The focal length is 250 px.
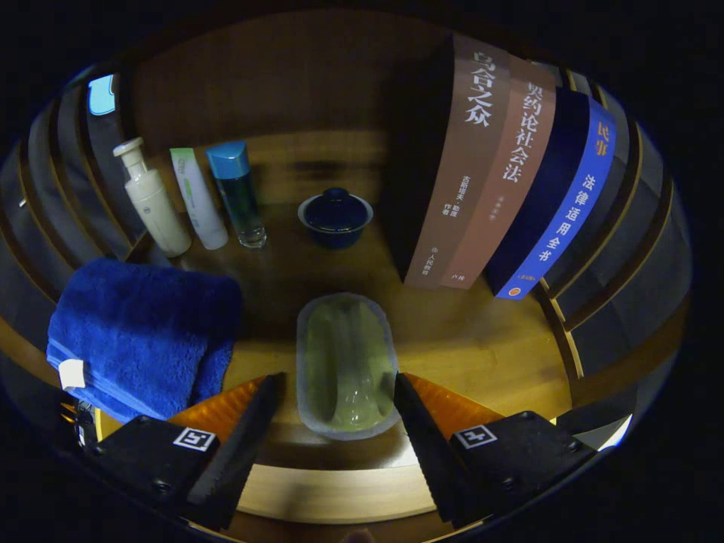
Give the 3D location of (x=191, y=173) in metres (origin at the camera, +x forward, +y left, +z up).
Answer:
(0.180, 0.161, 0.114)

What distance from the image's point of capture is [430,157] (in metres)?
0.158

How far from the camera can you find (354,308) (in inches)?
8.73

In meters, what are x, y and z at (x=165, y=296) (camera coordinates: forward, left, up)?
(0.140, 0.144, -0.019)

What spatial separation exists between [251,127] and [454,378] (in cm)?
36.7

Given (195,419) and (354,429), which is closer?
(195,419)

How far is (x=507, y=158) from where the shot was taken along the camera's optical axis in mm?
128

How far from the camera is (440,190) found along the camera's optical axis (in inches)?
6.17

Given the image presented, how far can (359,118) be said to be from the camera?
0.774ft

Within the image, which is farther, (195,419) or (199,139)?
(199,139)

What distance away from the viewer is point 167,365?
0.364 feet

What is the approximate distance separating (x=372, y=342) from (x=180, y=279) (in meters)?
0.166

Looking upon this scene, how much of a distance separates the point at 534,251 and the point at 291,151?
11.52 inches

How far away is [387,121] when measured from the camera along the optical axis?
241 millimetres

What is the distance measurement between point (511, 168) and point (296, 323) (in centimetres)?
22.2

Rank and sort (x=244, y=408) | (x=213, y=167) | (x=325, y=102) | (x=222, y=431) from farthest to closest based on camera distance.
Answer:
(x=325, y=102) > (x=213, y=167) > (x=244, y=408) > (x=222, y=431)

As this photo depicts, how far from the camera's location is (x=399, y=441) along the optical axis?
0.456 feet

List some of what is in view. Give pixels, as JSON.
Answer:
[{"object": "clear box", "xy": [345, 366]}]
